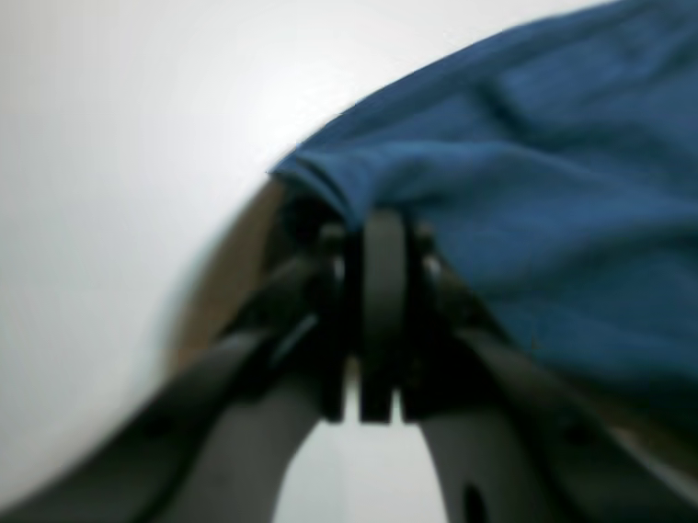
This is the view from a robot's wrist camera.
In camera coordinates, the surface at (161, 28) has a depth of 17.6 centimetres.
The image puts the surface at (221, 41) at a depth of 18.3 centimetres.
The surface at (27, 401) lies at roughly 14.4 centimetres from the camera.
The direct distance between the surface at (610, 380) and the surface at (221, 41) works out to 20.4 centimetres.
